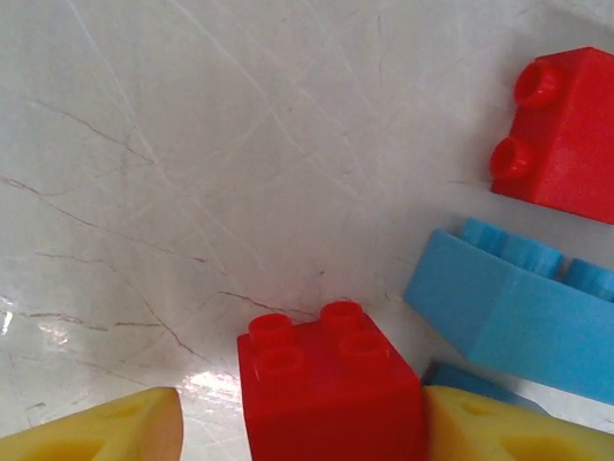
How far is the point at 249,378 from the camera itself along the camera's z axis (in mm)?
85

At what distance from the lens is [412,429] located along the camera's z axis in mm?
81

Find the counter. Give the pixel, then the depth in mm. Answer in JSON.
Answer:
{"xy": [164, 194], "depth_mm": 94}

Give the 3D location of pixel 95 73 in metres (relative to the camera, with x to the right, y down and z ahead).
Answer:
(-0.041, -0.030, 0.087)

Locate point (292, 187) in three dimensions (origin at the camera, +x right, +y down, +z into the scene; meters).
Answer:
(-0.003, -0.009, 0.099)

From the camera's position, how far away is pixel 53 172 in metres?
0.089

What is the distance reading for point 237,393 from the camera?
108 millimetres

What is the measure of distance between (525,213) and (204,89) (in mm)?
81

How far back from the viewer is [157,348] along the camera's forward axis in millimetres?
101

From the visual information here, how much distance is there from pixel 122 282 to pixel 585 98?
0.102 metres

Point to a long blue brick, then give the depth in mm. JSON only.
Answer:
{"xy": [544, 310], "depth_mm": 81}

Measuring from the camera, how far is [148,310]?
0.099 m

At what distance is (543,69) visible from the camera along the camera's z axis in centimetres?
9.3

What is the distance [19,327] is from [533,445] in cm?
10.1

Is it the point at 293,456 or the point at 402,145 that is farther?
the point at 402,145

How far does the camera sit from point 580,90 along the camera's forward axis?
0.090 metres

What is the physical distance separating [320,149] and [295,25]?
0.025 meters

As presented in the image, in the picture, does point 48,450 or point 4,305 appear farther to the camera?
point 4,305
